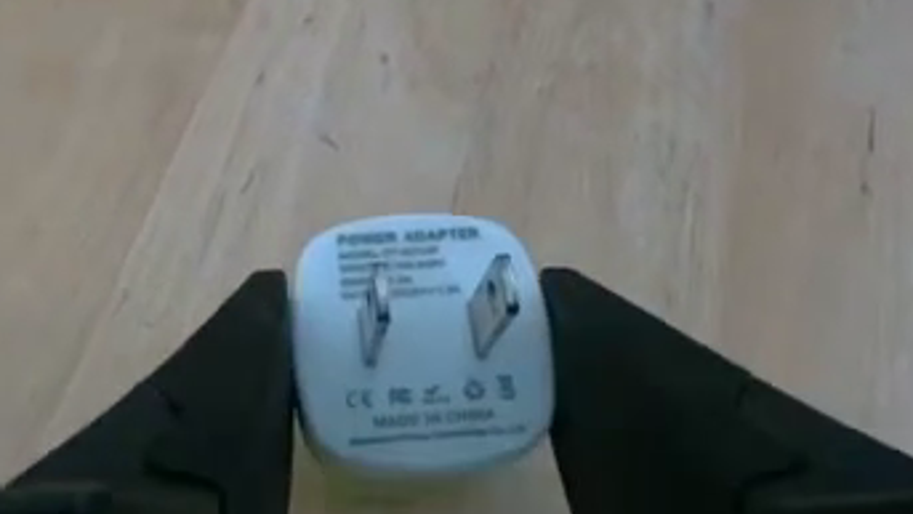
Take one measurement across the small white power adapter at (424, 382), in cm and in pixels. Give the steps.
True size ~ 2.9 cm
Edge pixels: (415, 214), (430, 474)
Apparent size = sqrt((430 - 415)**2 + (474 - 214)**2) = 260 px
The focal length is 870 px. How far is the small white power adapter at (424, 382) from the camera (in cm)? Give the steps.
Depth = focal length * true size / apparent size = 870 * 2.9 / 260 = 9.7 cm
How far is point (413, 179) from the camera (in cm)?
14.6
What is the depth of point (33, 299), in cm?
13.1
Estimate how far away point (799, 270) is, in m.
0.144
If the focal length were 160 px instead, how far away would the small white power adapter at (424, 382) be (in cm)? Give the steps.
Depth = focal length * true size / apparent size = 160 * 2.9 / 260 = 1.8 cm
